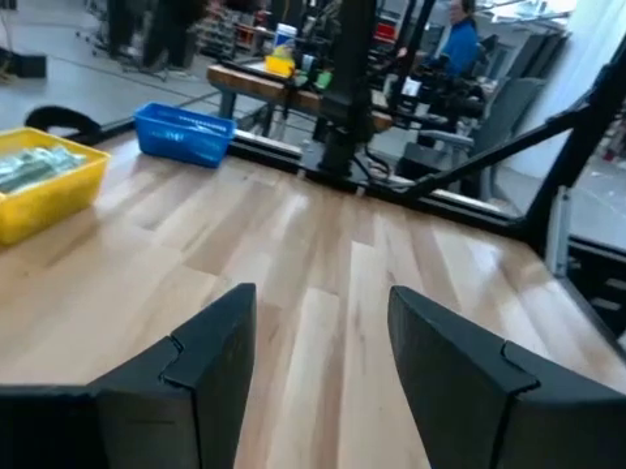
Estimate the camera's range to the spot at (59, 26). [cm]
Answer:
I'd estimate 425.5 cm.
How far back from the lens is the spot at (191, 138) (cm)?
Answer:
Its depth is about 63.6 cm.
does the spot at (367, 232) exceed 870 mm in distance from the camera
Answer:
no
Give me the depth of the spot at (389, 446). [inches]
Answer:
Roughly 11.4 in from the viewpoint.
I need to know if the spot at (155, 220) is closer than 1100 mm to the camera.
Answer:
yes
